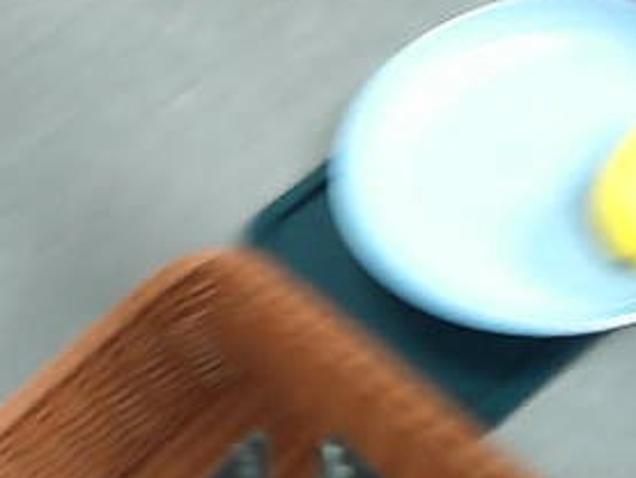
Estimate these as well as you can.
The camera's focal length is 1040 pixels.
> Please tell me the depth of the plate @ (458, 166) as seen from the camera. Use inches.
That's 20.8 inches.
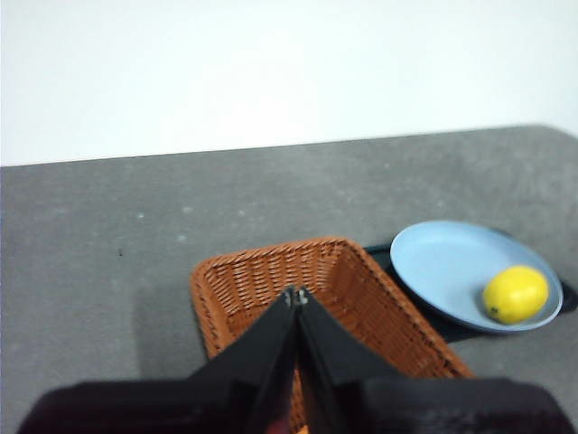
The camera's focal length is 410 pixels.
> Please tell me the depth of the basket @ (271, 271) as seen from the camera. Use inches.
That's 17.8 inches.
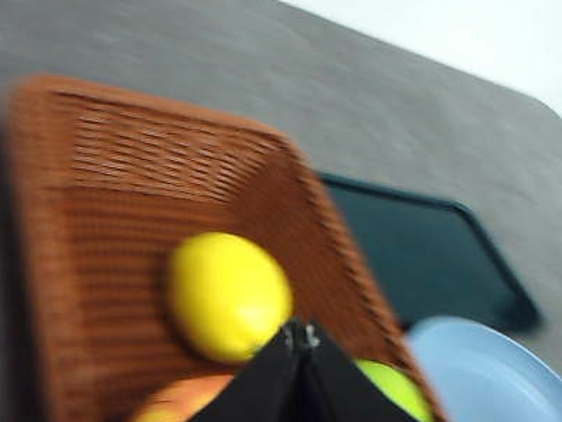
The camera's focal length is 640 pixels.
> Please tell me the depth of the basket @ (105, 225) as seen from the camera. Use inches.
That's 14.9 inches.
